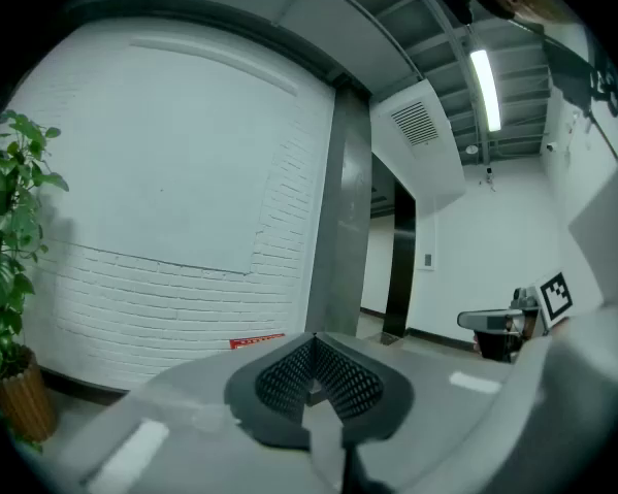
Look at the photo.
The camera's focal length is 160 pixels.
1. what depth is point (279, 185) at
I need it in inches. Use a full sentence.
Point (279, 185) appears at a camera distance of 40.2 in.
2. What's the range from the camera to point (353, 250), in inches? Use a full sentence.
Point (353, 250) appears at a camera distance of 43.2 in.
3. how far away is point (172, 304) from point (353, 250)
I need it in inches. Use a full sentence.
The distance separating point (353, 250) and point (172, 304) is roughly 46.4 in.
4. Would you say point (172, 304) lies more than 13 in from where the camera is?
yes
5. Which is the more distant of point (347, 321) and point (429, 303)? Use a full sentence.
Depth comparison of point (347, 321) and point (429, 303): the farther is point (429, 303).
6. What's nearer the camera in this picture, point (443, 213) or point (226, 319)? Use a full sentence.
For point (443, 213) versus point (226, 319), closer to the camera is point (226, 319).
